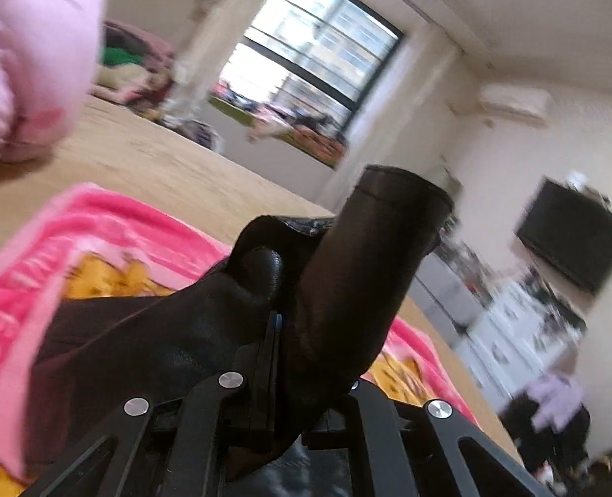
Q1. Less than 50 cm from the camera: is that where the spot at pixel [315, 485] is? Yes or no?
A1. Yes

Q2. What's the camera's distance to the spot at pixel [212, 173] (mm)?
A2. Roughly 1198 mm from the viewpoint.

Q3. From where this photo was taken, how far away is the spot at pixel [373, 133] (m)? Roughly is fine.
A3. Somewhere near 2.67 m.

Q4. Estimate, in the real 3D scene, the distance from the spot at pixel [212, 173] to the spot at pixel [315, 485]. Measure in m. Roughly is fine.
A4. Roughly 1.17 m.

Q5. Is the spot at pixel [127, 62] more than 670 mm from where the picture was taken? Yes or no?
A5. Yes

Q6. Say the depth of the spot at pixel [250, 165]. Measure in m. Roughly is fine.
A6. It's about 2.75 m away.

